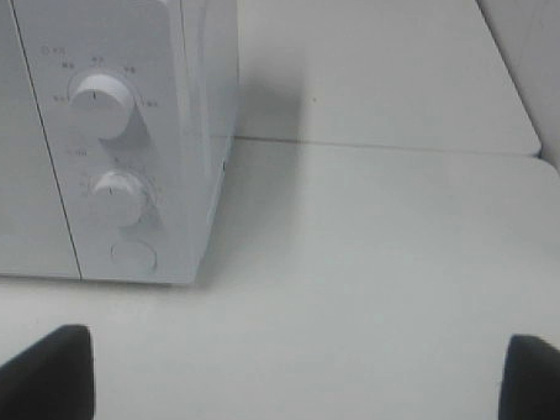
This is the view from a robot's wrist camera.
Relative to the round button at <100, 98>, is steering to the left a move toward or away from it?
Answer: toward
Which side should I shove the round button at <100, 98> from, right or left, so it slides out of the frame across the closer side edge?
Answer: right
